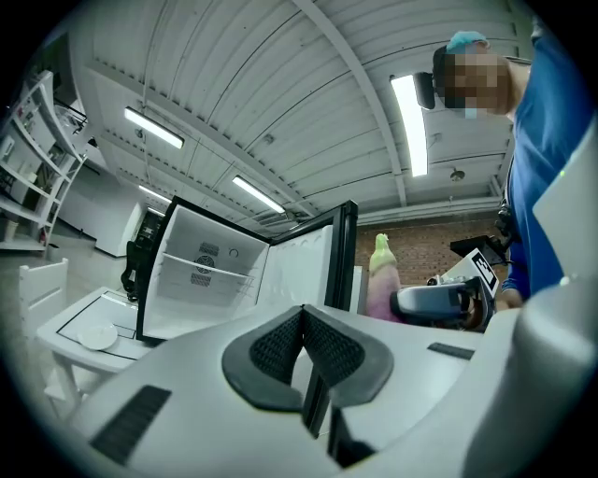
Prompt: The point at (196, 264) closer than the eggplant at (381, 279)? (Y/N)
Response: N

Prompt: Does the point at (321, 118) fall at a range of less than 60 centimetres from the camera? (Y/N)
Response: N

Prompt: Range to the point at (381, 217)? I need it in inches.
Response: Looks like 98.3 inches.

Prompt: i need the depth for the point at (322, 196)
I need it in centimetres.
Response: Depth: 289.4 centimetres.

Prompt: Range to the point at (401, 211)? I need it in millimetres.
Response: 2163 millimetres.

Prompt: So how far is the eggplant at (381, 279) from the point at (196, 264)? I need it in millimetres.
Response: About 527 millimetres apart.

